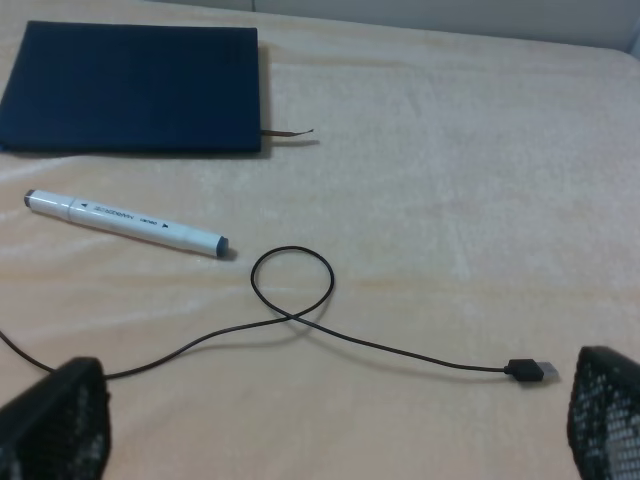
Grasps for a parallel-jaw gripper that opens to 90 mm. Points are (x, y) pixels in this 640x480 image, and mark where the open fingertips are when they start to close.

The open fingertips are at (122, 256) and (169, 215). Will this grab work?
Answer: Yes

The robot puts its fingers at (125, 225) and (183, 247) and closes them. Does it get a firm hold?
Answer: No

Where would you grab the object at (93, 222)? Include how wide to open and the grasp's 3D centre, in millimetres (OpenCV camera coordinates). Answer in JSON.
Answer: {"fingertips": [[112, 246], [135, 210]], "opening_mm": 36, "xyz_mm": [-143, -9, 444]}

